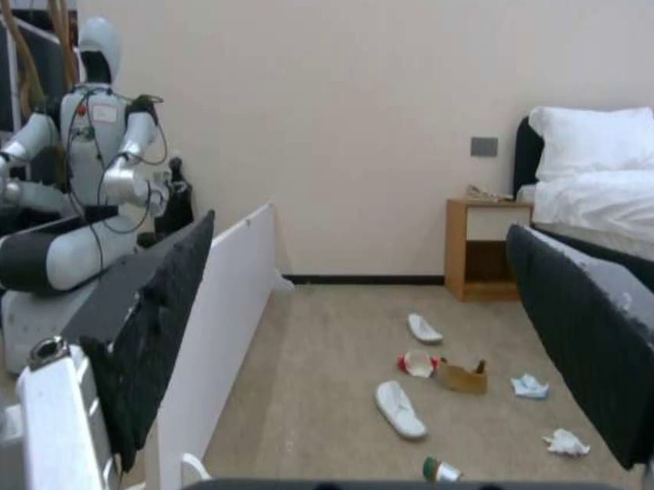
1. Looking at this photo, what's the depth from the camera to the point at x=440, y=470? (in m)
0.91m
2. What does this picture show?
A robot's view of a bedroom-like space with white slippers and bits of litter scattered on the floor between two dark gripper fingers.
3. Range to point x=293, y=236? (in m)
2.46m
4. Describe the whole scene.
A room with a plain pale wall has a bed with white bedding and a small wooden cabinet on the right, and a white and grey humanoid robot on the left behind a low white panel. A pair of white slippers, crumpled tissue-like pieces and a few other small items lie on the beige floor. Two dark gripper fingers reach in from the sides of the view.
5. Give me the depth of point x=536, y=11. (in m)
2.30m
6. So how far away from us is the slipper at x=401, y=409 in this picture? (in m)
1.19m
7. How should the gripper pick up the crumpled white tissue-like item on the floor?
Pinch it gently from above.
